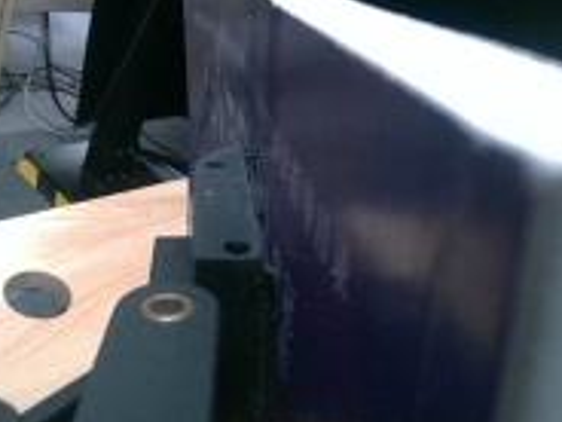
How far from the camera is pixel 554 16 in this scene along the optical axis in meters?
1.11

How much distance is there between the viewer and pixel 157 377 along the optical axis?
2.60 inches

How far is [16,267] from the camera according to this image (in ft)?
1.59

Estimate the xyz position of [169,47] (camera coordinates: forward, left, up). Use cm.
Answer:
(155.4, 27.0, 39.3)

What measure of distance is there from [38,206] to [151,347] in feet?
5.18

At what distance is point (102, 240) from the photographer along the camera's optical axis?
553 millimetres

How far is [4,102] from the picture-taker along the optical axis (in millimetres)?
1835

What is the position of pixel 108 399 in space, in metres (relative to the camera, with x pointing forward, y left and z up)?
(0.063, 0.017, -0.018)

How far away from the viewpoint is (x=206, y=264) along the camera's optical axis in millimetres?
90

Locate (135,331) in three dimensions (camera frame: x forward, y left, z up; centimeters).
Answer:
(7.2, 1.6, -1.3)

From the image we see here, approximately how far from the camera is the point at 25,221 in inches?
20.95

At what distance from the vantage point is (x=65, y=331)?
1.501 feet

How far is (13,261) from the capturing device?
19.31 inches

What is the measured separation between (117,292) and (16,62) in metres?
1.69
